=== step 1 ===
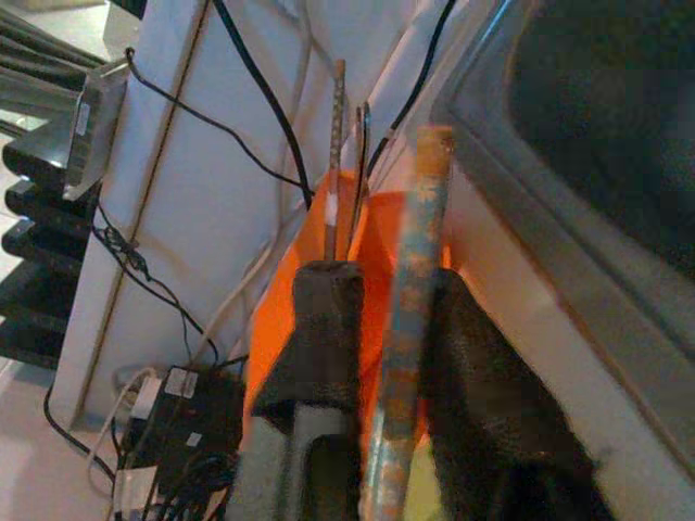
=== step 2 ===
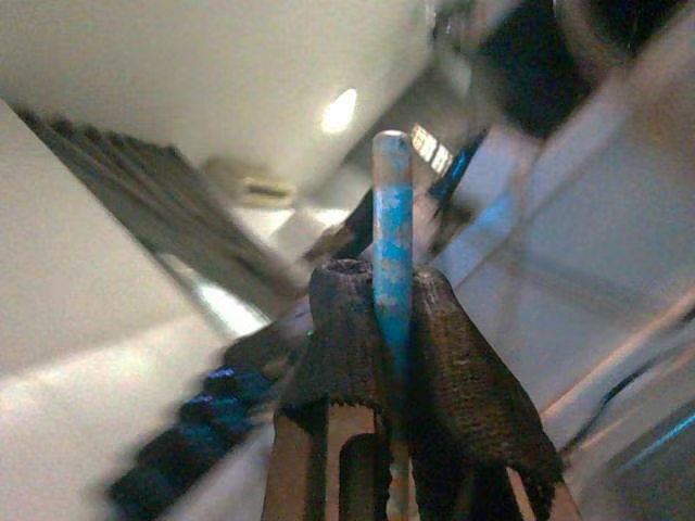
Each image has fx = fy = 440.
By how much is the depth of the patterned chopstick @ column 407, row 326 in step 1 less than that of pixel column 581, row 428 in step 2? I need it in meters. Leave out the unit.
0.35
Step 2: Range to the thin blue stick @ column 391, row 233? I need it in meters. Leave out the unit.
0.08
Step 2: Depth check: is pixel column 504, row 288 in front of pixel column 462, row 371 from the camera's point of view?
no
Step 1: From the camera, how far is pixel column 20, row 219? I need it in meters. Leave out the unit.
0.53
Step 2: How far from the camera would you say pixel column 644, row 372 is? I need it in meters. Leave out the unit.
0.42
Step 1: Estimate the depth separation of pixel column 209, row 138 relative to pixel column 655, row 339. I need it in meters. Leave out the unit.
0.27
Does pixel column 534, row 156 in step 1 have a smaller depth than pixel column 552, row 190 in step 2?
yes
